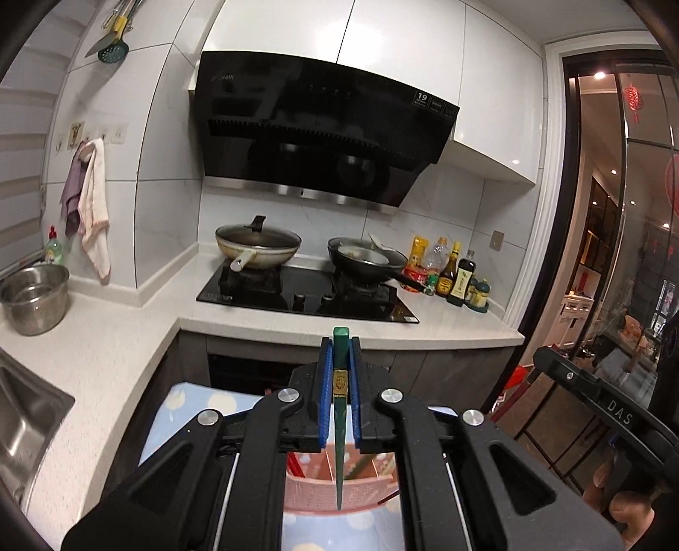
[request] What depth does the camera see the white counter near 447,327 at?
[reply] Around 913 millimetres.
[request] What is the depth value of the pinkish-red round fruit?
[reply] Pinkish-red round fruit not found.
